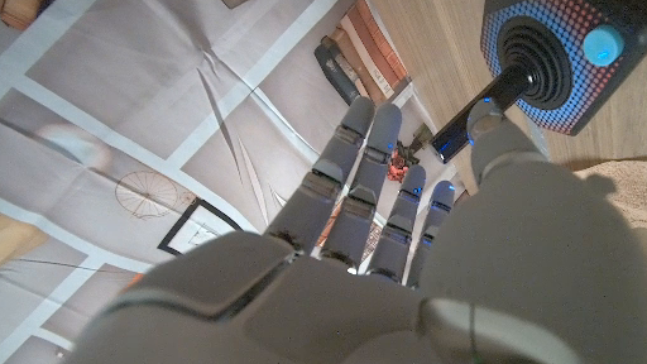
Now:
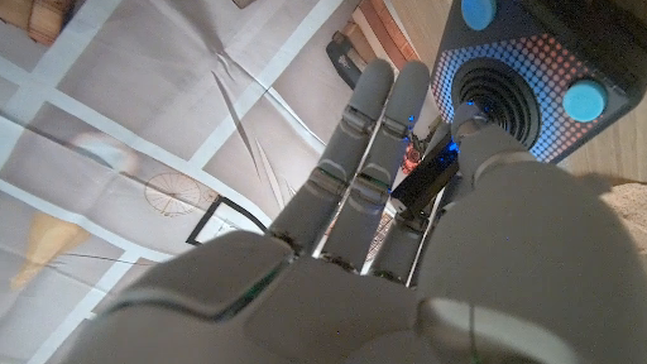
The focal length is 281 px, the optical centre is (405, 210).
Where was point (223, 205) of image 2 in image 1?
[200, 208]
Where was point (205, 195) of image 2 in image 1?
[182, 197]
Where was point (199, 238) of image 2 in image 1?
[172, 243]
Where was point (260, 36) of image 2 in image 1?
[249, 36]
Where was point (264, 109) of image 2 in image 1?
[250, 109]
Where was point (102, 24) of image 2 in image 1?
[83, 13]
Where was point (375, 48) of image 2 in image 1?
[363, 56]
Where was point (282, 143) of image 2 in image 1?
[266, 144]
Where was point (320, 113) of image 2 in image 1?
[307, 115]
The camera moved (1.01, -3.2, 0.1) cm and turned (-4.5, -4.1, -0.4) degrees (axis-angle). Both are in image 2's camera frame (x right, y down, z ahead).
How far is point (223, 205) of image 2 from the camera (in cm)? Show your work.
Same point in image 1: (200, 208)
Lens distortion: small
Corrected for the turn = (200, 208) rotated by (4.5, 4.1, 0.4) degrees = (229, 185)
Shift in y = 185 - 205 = -20 px
Pixels from centre = 185 - 210 = -25 px
Depth = (focal length × move down - pixels from centre × move ahead) / shift = (281 × (-3.2) - (-25) × 0.1) / (-20) = (-899.2 - (-2.5)) / (-20) = -896.7 / (-20) = 44.8 cm
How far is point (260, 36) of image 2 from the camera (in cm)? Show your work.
Same point in image 1: (249, 36)
Lens distortion: small, but non-square pixels can throw off triangulation
Estimated depth ≈ 36.1 cm
